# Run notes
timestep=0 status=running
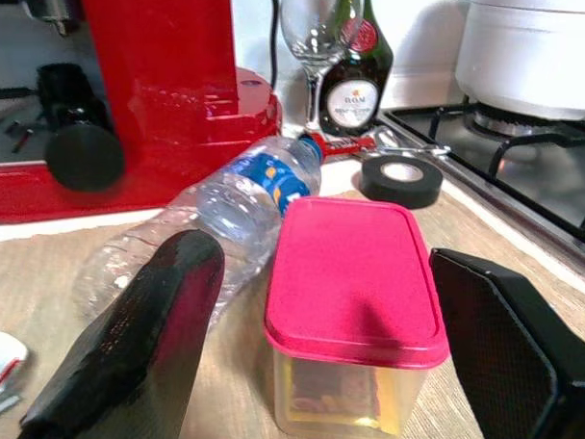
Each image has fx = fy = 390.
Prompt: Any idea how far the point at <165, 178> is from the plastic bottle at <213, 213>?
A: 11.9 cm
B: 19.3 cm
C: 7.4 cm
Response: A: 11.9 cm

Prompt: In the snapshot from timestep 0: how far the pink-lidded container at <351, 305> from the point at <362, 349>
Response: 1.8 cm

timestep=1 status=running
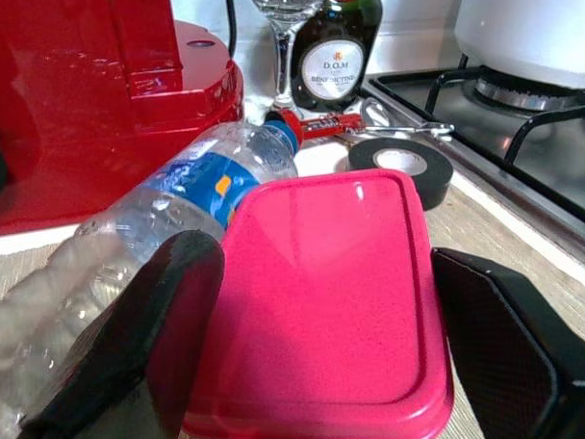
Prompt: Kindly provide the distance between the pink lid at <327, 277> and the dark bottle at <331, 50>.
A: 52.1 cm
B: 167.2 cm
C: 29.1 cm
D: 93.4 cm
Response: C: 29.1 cm

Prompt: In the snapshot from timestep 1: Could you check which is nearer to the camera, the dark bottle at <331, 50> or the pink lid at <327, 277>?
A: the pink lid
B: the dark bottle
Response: A: the pink lid

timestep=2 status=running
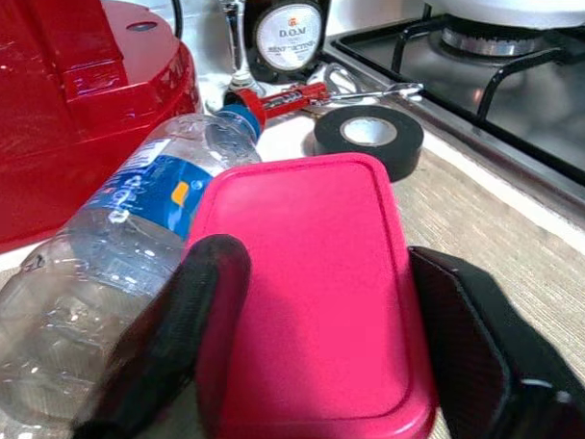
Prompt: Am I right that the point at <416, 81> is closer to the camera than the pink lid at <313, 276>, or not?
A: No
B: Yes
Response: A: No

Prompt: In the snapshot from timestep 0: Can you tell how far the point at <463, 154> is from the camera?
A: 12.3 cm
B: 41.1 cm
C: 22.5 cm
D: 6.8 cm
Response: B: 41.1 cm

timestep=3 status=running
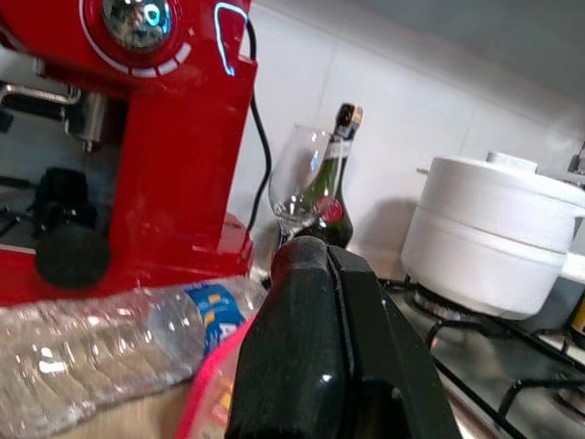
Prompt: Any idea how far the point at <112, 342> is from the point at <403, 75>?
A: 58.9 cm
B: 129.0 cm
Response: A: 58.9 cm

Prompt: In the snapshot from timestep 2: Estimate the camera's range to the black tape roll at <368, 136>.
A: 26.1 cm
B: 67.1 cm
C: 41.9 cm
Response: A: 26.1 cm

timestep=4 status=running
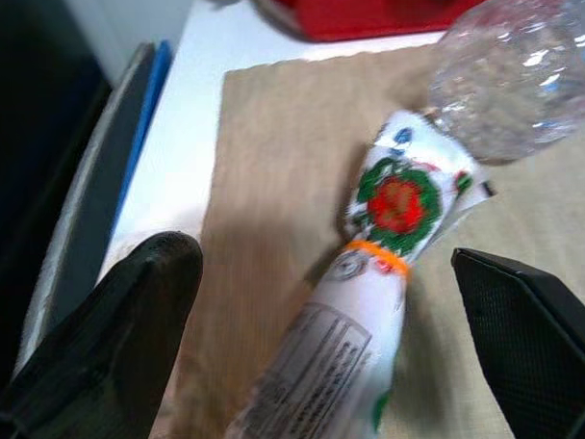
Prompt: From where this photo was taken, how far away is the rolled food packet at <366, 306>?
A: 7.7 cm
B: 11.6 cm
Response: B: 11.6 cm

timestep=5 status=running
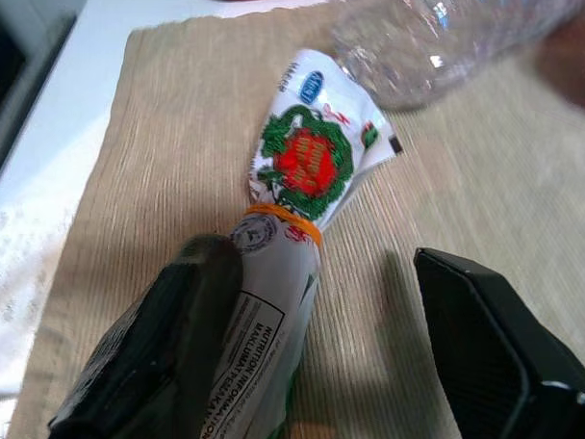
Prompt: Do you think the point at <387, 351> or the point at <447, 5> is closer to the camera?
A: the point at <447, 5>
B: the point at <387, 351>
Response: B: the point at <387, 351>

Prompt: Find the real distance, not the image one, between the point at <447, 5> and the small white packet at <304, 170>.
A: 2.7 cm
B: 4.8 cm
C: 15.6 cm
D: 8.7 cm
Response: D: 8.7 cm

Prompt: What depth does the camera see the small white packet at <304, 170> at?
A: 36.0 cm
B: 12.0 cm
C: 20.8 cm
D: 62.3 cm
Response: B: 12.0 cm

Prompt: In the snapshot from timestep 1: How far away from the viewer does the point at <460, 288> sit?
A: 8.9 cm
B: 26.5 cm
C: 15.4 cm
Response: A: 8.9 cm

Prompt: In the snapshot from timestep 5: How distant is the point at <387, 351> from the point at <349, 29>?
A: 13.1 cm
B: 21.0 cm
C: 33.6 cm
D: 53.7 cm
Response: A: 13.1 cm

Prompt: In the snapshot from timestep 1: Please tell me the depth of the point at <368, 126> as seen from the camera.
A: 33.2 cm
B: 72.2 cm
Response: A: 33.2 cm

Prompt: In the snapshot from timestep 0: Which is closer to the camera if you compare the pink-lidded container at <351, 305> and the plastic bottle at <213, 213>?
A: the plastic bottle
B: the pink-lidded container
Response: B: the pink-lidded container

